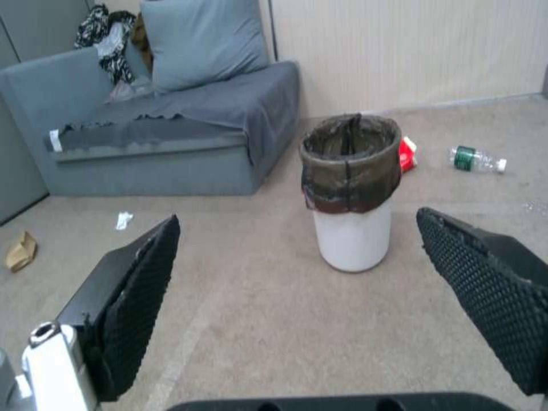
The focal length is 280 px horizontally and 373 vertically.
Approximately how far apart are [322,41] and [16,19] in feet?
5.539

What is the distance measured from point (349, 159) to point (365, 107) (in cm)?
116.3

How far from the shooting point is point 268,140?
1119mm

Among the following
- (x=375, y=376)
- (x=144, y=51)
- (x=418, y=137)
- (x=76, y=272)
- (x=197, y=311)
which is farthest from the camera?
(x=144, y=51)

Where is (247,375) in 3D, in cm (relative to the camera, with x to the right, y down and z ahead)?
(-5.4, 26.2, 58.5)

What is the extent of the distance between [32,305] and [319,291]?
88.7 centimetres

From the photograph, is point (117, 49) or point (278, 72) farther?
point (117, 49)

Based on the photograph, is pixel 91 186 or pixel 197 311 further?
pixel 91 186

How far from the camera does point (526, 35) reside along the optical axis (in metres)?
1.305

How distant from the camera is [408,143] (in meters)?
1.089

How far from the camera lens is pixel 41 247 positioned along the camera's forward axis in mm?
1153

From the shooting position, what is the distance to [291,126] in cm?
146.4

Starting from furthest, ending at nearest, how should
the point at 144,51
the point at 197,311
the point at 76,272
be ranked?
the point at 144,51, the point at 76,272, the point at 197,311

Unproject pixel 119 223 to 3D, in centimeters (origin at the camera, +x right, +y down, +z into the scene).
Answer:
(-64.8, 4.5, 117.2)

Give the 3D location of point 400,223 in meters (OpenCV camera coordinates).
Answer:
(0.392, 0.033, 0.856)

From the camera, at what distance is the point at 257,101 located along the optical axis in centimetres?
107.9

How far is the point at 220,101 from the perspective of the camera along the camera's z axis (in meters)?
1.132

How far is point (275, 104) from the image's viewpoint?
1.227m

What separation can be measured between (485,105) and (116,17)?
2218 millimetres

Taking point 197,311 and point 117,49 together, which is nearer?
point 197,311

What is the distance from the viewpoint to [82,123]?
1.332 metres

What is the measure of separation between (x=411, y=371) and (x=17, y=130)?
6.467 ft

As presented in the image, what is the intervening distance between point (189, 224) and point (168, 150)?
0.908ft
